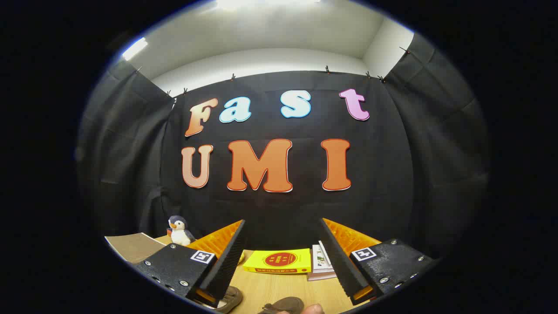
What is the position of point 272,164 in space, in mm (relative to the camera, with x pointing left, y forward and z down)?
(63, 783, 10)

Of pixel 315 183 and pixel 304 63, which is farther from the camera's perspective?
pixel 304 63

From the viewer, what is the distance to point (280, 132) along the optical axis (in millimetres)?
824

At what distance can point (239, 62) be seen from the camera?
1.08 m

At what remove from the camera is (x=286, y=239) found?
0.69 meters

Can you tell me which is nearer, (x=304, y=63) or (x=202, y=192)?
(x=202, y=192)

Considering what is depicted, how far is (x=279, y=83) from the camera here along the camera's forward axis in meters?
0.91

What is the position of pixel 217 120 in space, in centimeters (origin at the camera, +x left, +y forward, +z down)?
(46.5, 89.4, -33.9)

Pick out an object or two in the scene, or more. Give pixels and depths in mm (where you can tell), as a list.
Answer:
- yellow box [279,261]: 443 mm
- plush penguin [179,231]: 494 mm
- tan board [133,246]
- person [313,308]
- wooden table [270,286]

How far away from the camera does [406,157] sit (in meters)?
0.72

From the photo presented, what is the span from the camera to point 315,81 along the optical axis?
88.8cm

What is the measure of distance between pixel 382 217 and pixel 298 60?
159.0 centimetres

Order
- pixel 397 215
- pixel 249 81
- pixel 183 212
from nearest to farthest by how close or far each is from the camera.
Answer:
pixel 397 215 → pixel 183 212 → pixel 249 81

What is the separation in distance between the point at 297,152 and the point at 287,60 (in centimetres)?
105.8

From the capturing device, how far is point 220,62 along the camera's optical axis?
1.13 m

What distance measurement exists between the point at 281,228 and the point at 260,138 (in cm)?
60.3

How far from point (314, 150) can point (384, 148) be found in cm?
47.1

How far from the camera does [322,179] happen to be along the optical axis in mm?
752
